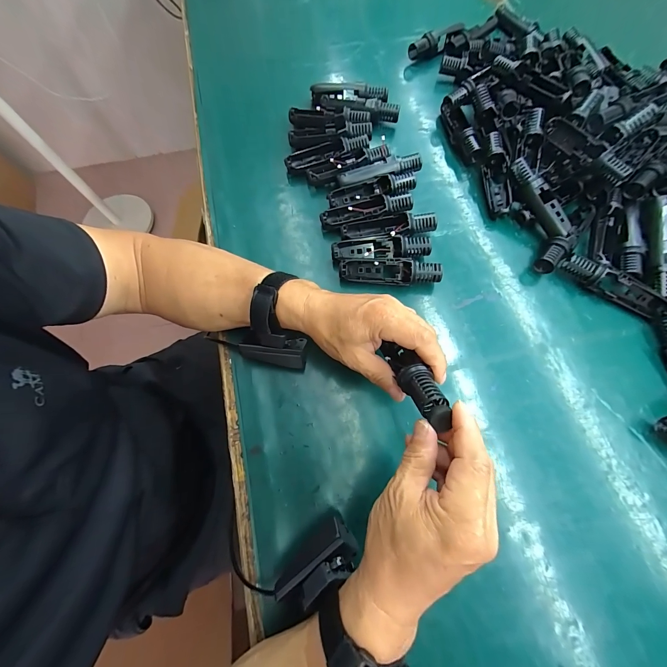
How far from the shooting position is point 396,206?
1.308ft

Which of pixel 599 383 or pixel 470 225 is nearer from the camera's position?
pixel 599 383

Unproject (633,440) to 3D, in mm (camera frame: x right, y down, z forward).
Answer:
(316, 113, 317)

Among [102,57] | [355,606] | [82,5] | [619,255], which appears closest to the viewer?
[355,606]

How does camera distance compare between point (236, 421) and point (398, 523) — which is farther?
point (236, 421)

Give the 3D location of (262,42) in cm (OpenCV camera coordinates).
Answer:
(-24.8, -101.5, 105.2)

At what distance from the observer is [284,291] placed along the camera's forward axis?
294mm

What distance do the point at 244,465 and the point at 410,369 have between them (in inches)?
7.77

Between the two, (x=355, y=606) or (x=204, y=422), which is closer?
(x=355, y=606)

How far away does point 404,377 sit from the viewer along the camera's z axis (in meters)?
0.258

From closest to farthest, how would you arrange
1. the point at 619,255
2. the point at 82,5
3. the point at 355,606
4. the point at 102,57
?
1. the point at 355,606
2. the point at 619,255
3. the point at 82,5
4. the point at 102,57

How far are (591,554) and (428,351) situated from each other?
251 mm

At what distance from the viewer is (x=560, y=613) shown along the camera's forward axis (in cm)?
26.5

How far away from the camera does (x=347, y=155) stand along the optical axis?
432 mm

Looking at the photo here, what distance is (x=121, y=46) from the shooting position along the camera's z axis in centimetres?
113.2

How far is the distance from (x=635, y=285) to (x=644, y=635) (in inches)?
13.55

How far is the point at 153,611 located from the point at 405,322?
0.488 metres

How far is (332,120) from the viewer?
44.6 centimetres

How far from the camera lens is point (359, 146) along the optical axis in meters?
0.435

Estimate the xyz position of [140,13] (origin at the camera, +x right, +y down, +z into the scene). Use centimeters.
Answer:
(-65.5, -108.7, 102.4)

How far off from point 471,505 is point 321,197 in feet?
1.327

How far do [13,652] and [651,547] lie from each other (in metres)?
0.494

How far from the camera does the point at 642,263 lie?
36.4 cm
